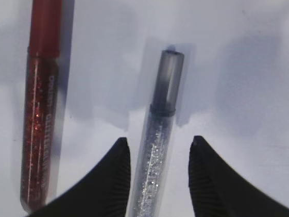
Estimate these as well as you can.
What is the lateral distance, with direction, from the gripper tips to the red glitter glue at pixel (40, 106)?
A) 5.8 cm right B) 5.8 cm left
B
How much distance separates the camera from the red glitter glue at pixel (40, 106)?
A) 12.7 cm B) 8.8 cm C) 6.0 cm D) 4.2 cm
A
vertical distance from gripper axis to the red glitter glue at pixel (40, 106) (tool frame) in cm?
1.4 cm up
